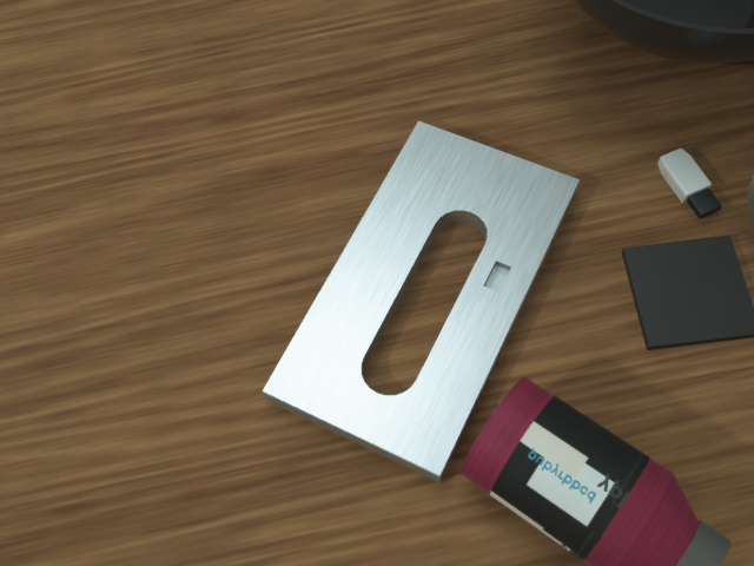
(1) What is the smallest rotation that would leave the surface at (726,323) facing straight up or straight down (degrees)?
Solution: 0
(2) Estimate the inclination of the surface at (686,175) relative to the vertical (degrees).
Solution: 90
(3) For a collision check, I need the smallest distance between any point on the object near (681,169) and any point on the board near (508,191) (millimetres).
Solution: 44
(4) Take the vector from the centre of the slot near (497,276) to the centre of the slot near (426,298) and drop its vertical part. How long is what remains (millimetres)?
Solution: 36
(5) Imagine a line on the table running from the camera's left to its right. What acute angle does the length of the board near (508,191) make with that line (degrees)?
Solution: 63
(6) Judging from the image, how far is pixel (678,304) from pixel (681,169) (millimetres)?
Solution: 75
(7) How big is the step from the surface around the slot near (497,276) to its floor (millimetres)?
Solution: 4
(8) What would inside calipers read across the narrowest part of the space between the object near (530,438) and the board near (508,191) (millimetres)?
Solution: 9
